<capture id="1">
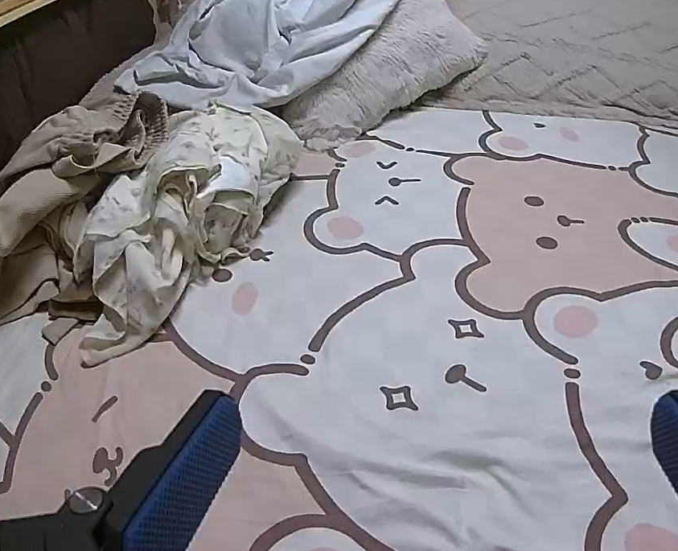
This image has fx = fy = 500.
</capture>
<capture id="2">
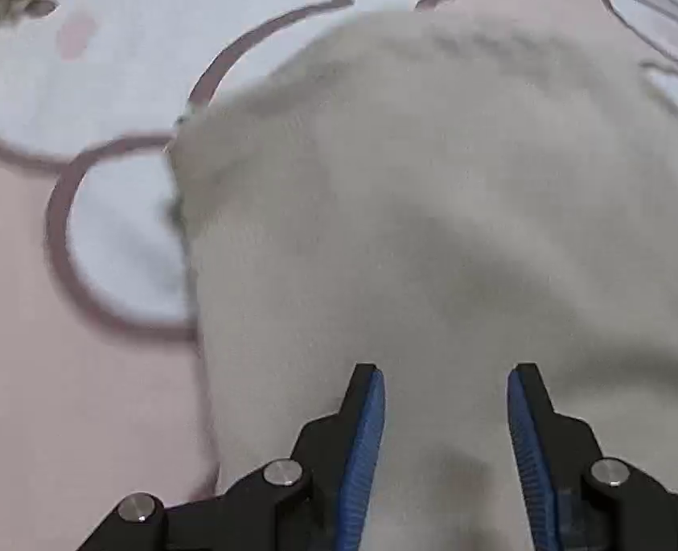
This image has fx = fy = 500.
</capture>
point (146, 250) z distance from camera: 19 centimeters
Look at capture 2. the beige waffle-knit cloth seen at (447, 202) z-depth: 16 centimeters
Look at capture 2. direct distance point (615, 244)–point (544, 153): 5 centimeters
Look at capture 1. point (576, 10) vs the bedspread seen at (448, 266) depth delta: 25 centimeters
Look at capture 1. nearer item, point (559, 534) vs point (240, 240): Point (559, 534)
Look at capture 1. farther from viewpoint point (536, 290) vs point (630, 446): Point (536, 290)
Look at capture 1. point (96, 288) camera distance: 43 centimeters
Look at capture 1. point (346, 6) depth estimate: 66 centimeters
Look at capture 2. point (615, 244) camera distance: 18 centimeters
